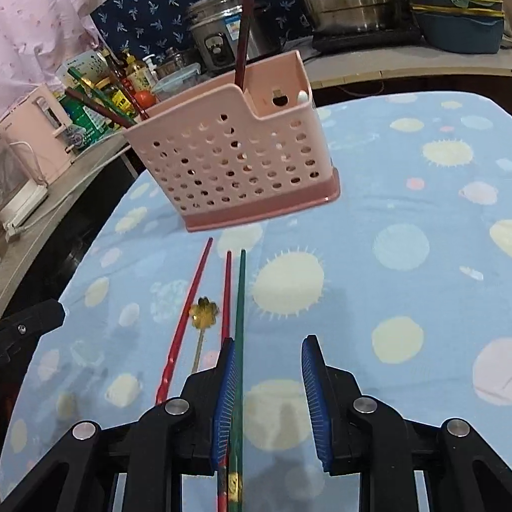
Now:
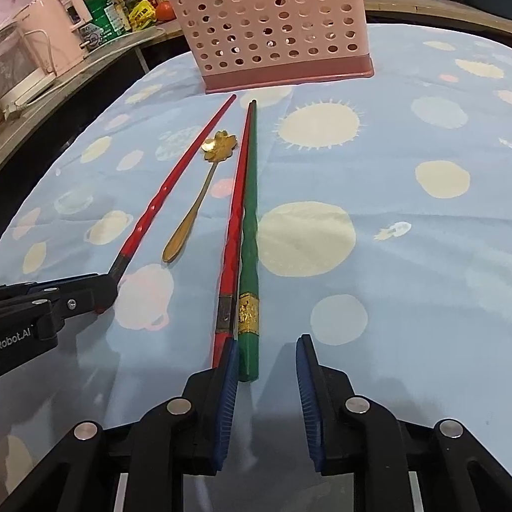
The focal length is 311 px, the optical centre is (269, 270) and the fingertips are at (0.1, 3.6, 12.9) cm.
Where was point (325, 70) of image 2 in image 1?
[292, 201]
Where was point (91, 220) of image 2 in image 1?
[107, 378]
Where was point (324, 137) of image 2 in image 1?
[292, 300]
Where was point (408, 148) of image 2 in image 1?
[368, 305]
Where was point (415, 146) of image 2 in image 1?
[375, 301]
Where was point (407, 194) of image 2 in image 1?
[364, 362]
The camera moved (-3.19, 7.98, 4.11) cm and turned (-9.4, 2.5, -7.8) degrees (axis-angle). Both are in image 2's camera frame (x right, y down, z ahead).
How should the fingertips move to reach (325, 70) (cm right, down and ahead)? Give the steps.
Same point in image 1: (292, 201)
Lens distortion: too large to triangulate
Estimated depth ≈ 25.4 cm
Right of the camera ≈ 5.5 cm
Down from the camera ≈ -19.5 cm
From the fingertips = (right, down, depth) − fingertips = (5.5, -19.5, 25.4) − (0.1, 3.6, 12.9) = (5.4, -23.1, 12.5) cm
Between the fingers? no
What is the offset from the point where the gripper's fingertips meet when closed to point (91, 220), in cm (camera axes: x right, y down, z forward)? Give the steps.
Same point in image 1: (107, 378)
Lens distortion: too large to triangulate
Estimated depth ≈ 22.0 cm
Right of the camera ≈ -14.4 cm
Down from the camera ≈ -4.1 cm
From the fingertips = (right, down, depth) − fingertips = (-14.4, -4.1, 22.0) − (0.1, 3.6, 12.9) = (-14.5, -7.7, 9.1) cm
Between the fingers? no
